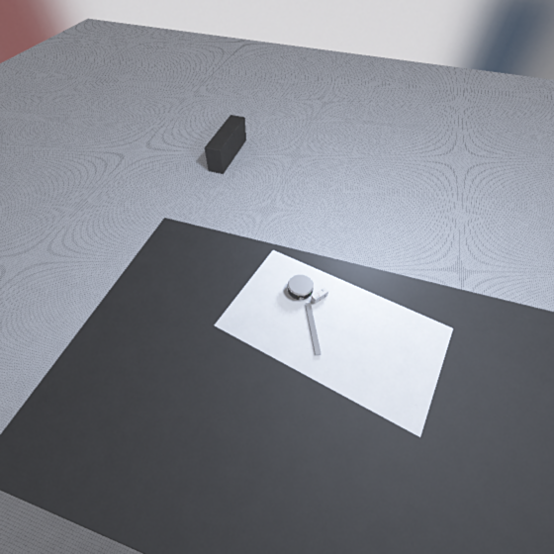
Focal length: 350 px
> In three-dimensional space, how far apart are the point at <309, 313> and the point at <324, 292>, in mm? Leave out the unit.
87
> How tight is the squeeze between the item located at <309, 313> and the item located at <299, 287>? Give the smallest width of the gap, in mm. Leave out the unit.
15
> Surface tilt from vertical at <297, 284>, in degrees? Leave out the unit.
90
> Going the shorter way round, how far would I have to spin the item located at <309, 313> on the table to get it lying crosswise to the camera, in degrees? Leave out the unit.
83
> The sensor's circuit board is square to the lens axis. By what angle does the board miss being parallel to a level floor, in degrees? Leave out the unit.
38
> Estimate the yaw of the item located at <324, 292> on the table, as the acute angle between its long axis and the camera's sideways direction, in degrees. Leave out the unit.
36
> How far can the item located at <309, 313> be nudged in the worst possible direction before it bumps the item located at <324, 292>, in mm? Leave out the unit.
10
